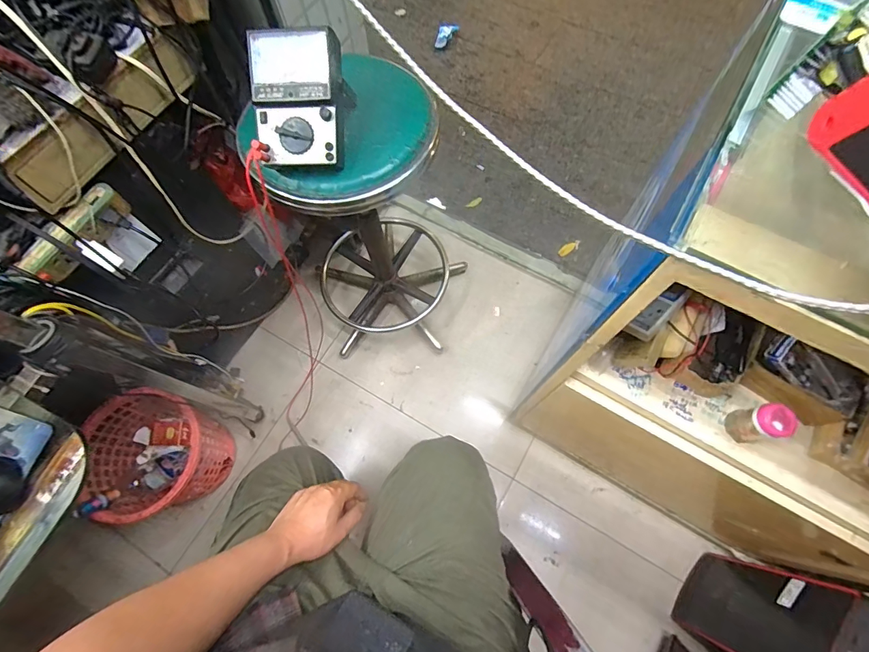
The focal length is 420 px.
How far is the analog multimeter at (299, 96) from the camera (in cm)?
55.3
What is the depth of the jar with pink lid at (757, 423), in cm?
56.7
